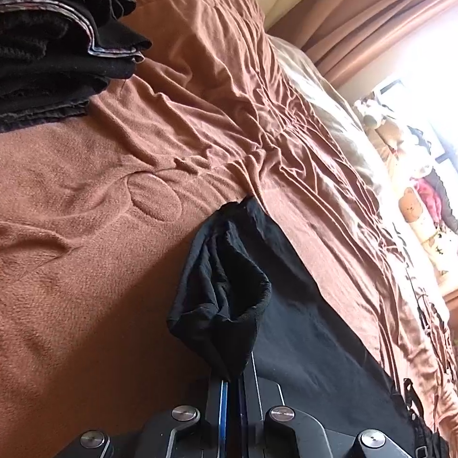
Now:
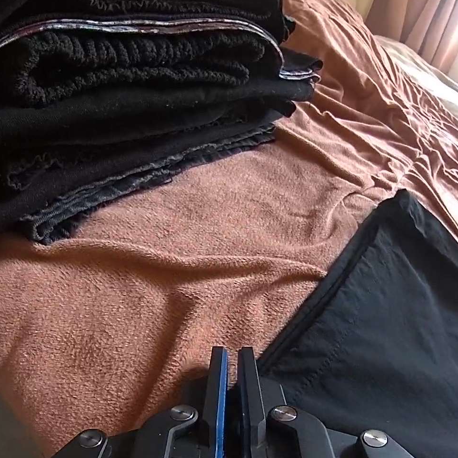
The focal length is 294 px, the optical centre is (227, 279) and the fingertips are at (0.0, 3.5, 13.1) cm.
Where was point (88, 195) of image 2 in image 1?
out of view
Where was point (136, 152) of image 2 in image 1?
out of view
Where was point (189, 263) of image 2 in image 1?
out of view
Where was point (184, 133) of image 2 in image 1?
out of view
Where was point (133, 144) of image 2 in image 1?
out of view
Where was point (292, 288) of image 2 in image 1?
[28, 253]
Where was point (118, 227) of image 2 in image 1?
out of view
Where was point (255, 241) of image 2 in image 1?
[13, 208]
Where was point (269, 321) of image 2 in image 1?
out of view
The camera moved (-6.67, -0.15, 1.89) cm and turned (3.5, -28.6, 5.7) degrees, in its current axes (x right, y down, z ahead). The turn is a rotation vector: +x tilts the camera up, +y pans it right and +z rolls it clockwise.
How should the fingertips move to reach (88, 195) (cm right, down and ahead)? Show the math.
Same point in image 1: out of view, so can't triangulate
Estimated depth ≈ 13.8 cm
Right of the camera ≈ -7.3 cm
Down from the camera ≈ -4.4 cm
Offset = (right, down, depth) - fingertips = (-7.3, -4.4, 13.8) - (0.0, 3.5, 13.1) = (-7.3, -7.9, 0.7) cm
Would the fingertips close on that exact spot? no
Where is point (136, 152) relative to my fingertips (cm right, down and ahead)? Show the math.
Same point in image 1: out of view, so can't triangulate
Estimated depth ≈ 14.4 cm
Right of the camera ≈ -4.9 cm
Down from the camera ≈ -6.9 cm
Offset = (right, down, depth) - fingertips = (-4.9, -6.9, 14.4) - (0.0, 3.5, 13.1) = (-4.9, -10.4, 1.3) cm
Would the fingertips close on that exact spot? no
